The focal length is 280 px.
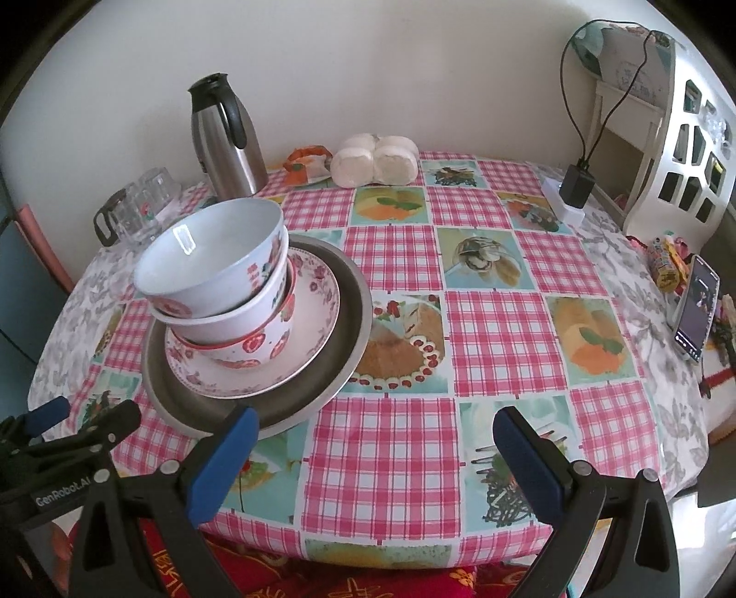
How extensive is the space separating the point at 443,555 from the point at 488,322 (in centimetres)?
22.9

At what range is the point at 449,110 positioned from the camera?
18.98 inches

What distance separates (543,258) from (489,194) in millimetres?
166

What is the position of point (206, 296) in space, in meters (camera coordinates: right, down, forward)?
(-0.092, -0.015, 0.136)

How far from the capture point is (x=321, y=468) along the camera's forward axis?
8.16 inches

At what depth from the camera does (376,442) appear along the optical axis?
22.0 centimetres

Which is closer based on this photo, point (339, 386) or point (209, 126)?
point (339, 386)

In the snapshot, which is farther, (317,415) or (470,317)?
(470,317)

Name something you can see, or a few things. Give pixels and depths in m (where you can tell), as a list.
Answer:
- phone [697, 308]
- table [502, 322]: 0.281 m
- orange packet [308, 166]: 0.453 m

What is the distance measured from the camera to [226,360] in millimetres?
190

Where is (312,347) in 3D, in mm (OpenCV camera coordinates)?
(-52, 20, 237)

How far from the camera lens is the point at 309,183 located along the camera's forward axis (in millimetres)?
465

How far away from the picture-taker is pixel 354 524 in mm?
176

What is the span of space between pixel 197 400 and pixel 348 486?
0.477ft

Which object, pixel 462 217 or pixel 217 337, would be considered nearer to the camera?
pixel 217 337

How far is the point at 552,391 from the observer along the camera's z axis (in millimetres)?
231

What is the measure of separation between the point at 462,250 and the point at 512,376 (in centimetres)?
17.9

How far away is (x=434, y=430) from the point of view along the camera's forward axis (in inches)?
8.79
